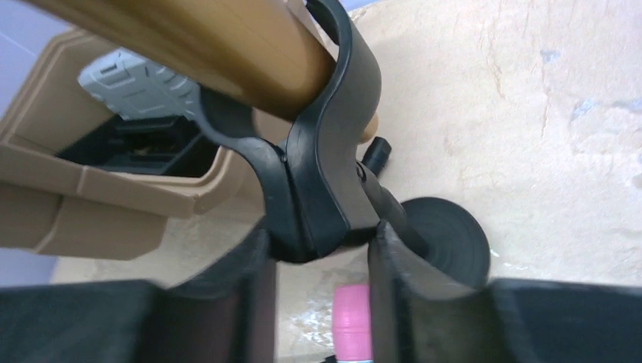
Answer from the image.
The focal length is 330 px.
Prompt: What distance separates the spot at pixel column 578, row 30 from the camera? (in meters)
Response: 0.332 m

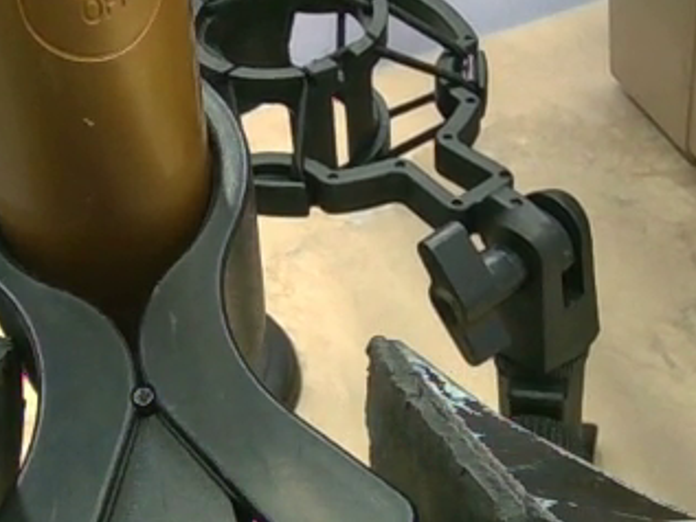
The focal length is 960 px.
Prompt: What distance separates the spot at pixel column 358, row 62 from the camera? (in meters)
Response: 0.235 m

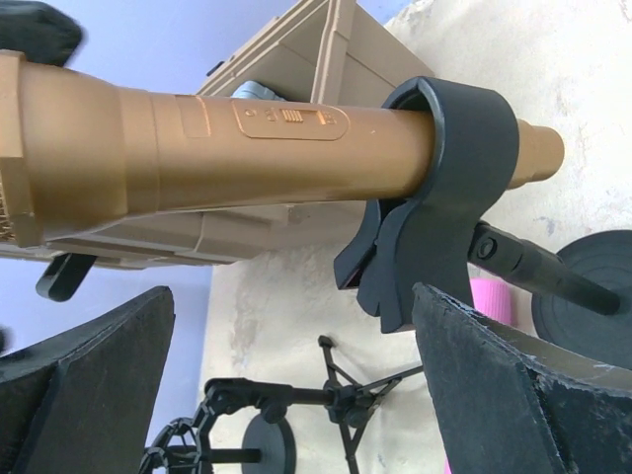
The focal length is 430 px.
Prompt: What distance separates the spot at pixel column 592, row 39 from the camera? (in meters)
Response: 0.377 m

